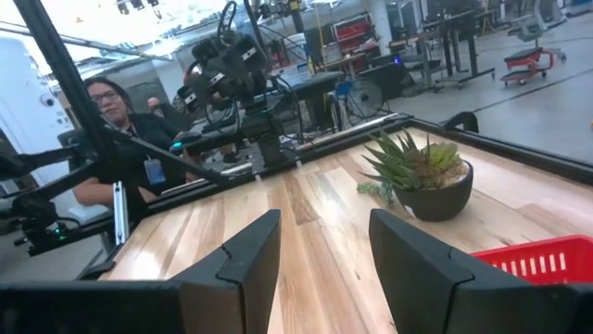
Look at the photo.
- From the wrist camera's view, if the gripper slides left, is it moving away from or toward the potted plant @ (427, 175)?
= away from
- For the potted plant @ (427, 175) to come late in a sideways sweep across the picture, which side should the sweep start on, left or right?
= left
